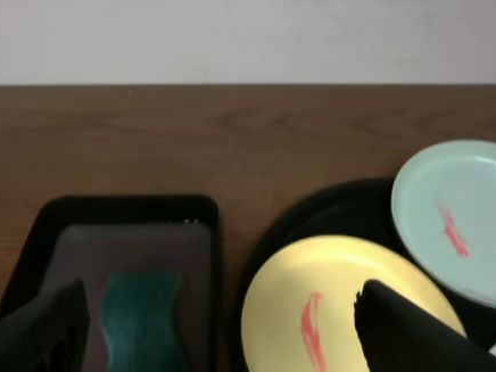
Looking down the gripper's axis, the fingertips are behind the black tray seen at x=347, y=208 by 29 centimetres.
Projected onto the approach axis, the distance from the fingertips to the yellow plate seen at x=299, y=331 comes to 16 centimetres.
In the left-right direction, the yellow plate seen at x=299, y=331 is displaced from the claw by 7 centimetres to the right.
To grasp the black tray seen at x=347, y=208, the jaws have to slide right.
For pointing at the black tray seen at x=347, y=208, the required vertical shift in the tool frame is down.
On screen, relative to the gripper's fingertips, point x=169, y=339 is lower.
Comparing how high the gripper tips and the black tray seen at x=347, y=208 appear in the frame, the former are lower.
